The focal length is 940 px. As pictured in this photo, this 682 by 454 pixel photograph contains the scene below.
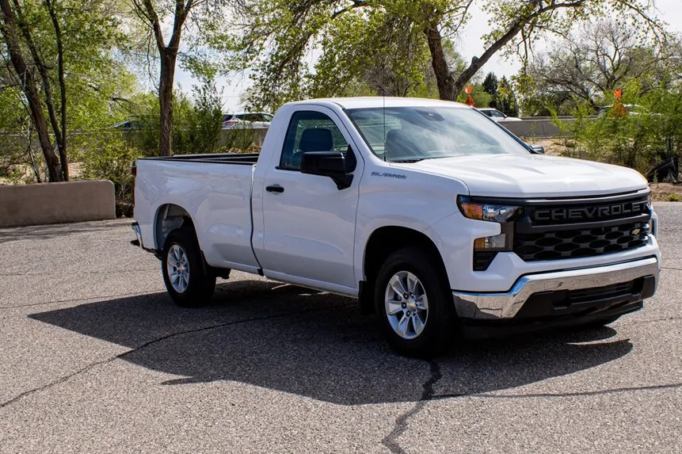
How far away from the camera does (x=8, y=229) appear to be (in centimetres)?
1818

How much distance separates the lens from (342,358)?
690cm

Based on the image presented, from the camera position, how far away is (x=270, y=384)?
6.24 metres

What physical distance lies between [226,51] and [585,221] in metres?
18.6

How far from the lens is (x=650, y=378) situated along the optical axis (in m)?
5.98

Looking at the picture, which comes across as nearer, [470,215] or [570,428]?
[570,428]

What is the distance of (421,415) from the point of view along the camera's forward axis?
17.8ft

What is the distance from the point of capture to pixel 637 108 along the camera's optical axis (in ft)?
88.3

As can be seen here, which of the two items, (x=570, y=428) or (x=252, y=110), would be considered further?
(x=252, y=110)

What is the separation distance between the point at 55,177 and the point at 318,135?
1731 cm

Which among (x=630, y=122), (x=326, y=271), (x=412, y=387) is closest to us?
(x=412, y=387)

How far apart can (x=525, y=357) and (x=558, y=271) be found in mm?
773

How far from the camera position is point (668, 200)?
20.7 meters

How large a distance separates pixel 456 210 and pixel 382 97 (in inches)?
92.2

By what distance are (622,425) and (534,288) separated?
1316mm

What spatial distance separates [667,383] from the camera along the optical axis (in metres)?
5.86

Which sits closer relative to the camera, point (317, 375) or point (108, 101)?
point (317, 375)

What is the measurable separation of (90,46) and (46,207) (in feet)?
17.1

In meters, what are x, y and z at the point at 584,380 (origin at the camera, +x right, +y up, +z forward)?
(1.57, -0.99, 6.01)

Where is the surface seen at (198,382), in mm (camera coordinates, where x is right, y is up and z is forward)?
(-956, -1042, 6351)

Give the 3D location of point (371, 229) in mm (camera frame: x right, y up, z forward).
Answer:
(230, -18, 6935)

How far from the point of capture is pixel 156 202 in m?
9.58

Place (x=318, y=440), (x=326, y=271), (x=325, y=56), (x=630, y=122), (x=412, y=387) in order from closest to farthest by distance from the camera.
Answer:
(x=318, y=440) → (x=412, y=387) → (x=326, y=271) → (x=325, y=56) → (x=630, y=122)
